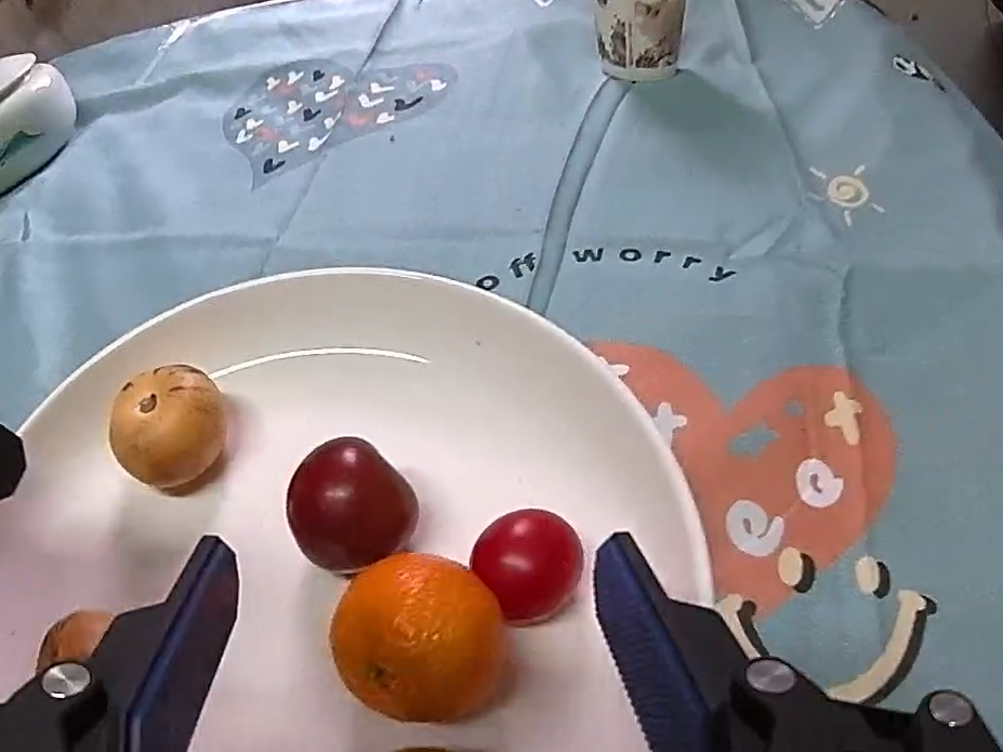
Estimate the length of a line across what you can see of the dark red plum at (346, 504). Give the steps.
Real size ≈ 3.7 cm
Edges: (292, 531), (403, 476)
Size in the image = √((403 − 292)² + (531 − 476)²) = 124 px
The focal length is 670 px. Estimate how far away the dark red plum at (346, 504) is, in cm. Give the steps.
Distance from the camera = focal length × real size ÷ size in the image = 670 × 3.7 ÷ 124 = 20.0 cm
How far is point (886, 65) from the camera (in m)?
0.33
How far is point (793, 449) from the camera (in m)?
0.21
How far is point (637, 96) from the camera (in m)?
0.37
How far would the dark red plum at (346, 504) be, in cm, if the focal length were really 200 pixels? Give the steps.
Distance from the camera = focal length × real size ÷ size in the image = 200 × 3.7 ÷ 124 = 6.0 cm
